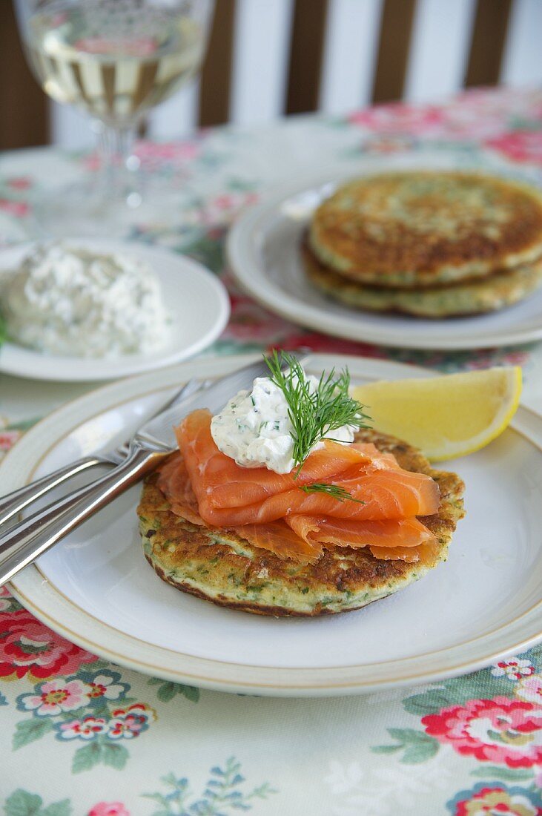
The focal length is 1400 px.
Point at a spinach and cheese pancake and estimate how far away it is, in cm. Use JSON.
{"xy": [285, 576], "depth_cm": 49.1}
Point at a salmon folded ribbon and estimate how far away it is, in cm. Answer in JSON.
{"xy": [302, 510], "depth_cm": 51.3}
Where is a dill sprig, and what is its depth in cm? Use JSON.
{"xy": [314, 404], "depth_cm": 53.1}
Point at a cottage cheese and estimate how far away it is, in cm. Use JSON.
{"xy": [262, 429], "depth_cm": 51.9}
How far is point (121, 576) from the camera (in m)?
0.519
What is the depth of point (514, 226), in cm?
73.8
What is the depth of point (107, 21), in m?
0.817
